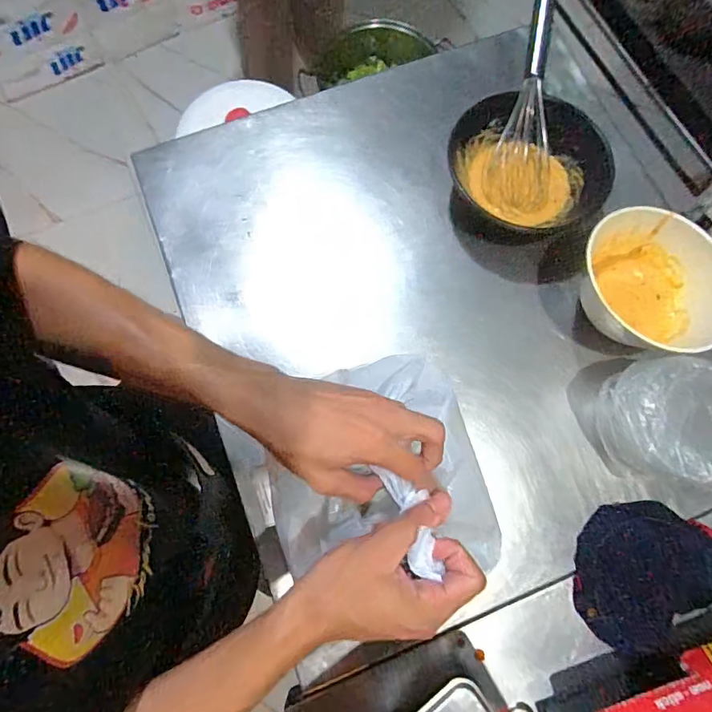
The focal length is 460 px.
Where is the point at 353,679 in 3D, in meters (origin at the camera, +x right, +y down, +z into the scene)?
(-0.002, 0.336, 0.479)

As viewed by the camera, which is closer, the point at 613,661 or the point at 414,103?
the point at 613,661

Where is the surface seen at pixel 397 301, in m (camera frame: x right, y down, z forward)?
(0.051, -0.068, 0.572)

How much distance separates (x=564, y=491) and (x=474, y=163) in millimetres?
419

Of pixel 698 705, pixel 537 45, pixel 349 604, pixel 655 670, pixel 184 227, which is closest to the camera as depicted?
pixel 349 604

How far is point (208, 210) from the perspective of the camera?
0.62 m

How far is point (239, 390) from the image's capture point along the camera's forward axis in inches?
12.93

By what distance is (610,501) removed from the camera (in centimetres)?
52.8

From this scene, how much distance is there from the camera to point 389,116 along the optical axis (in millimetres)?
643

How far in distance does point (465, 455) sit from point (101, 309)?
1.049 feet

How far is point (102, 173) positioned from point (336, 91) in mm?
1414

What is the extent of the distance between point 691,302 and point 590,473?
0.23 meters

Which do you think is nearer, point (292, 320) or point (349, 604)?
point (349, 604)

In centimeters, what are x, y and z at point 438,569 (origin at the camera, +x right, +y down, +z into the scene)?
(5.5, 14.2, 30.7)

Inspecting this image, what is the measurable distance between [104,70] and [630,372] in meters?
2.14

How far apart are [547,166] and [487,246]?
0.12m

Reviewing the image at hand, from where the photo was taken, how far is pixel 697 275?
53.4 cm

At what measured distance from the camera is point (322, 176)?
0.63 m

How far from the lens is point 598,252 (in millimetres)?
559

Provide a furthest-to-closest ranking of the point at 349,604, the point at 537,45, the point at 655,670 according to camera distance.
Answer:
the point at 537,45, the point at 655,670, the point at 349,604

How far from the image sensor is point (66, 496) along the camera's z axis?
0.861 ft

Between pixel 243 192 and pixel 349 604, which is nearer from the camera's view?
pixel 349 604

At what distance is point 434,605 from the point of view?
0.29 meters
